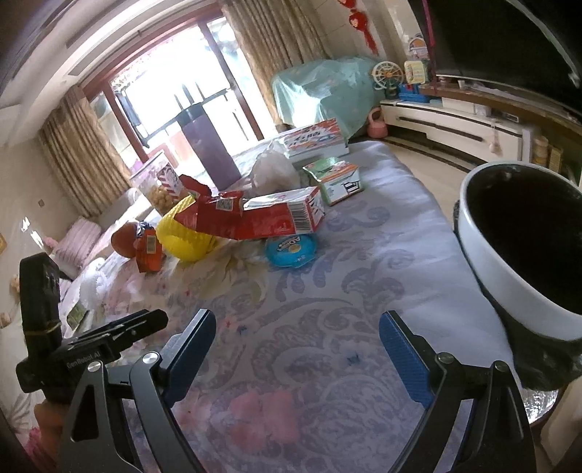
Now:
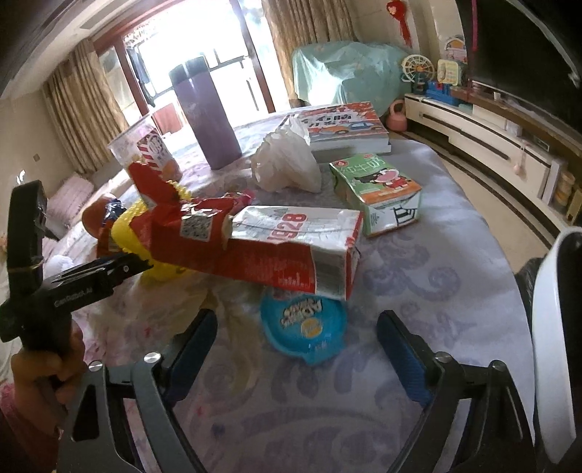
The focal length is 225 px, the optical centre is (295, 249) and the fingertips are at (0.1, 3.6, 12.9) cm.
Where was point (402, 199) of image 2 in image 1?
[347, 176]
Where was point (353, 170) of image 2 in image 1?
[317, 168]
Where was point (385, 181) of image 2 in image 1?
[336, 168]
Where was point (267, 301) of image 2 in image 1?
[269, 244]
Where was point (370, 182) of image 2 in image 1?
[326, 172]
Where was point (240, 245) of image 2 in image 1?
[250, 212]
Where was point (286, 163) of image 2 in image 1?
[274, 172]
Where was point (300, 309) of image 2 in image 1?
[287, 242]
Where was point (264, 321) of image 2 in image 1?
[268, 258]
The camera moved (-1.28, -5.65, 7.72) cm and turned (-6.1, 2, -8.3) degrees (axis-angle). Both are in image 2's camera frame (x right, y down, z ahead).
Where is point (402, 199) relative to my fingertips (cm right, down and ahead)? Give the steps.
Match in image 1: (347, 176)
Lens distortion: too large to triangulate
Depth by eye ≈ 13.2 cm
Right of the camera ≈ 6.9 cm
Down from the camera ≈ -3.3 cm
Offset = (right, down, depth) - fingertips = (6.9, -3.3, 13.2) - (0.1, 3.6, 12.9) = (6.8, -6.9, 0.3) cm
Between the fingers? no
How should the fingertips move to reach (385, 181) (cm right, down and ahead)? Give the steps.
Match in image 1: (336, 168)
Lens distortion: too large to triangulate
Depth by eye ≈ 14.4 cm
Right of the camera ≈ 6.3 cm
Down from the camera ≈ -4.8 cm
Offset = (right, down, depth) - fingertips = (6.3, -4.8, 14.4) - (0.1, 3.6, 12.9) = (6.2, -8.4, 1.5) cm
Between the fingers? no
